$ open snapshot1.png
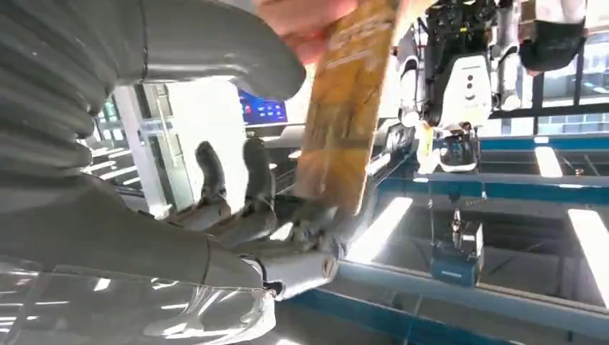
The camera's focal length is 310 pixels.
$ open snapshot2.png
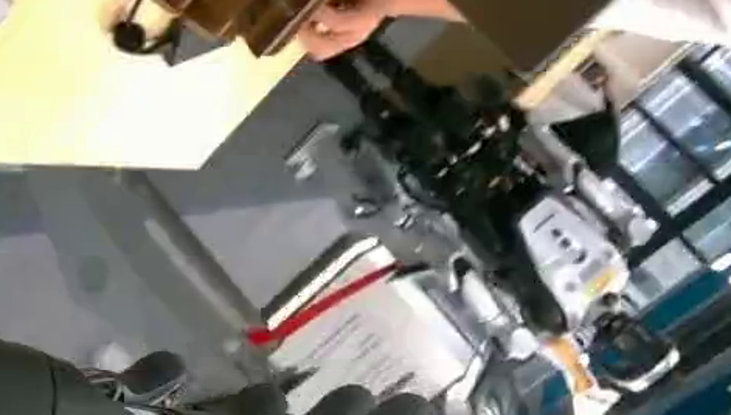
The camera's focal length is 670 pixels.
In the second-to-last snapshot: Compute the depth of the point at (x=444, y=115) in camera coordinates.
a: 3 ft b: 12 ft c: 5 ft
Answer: c
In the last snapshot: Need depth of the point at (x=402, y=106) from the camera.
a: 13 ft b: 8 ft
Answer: b
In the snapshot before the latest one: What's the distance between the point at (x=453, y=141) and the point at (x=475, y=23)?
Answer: 2 ft
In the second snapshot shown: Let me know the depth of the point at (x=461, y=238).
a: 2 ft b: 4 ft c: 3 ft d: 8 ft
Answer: d
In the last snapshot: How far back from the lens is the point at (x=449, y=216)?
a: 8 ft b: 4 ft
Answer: a
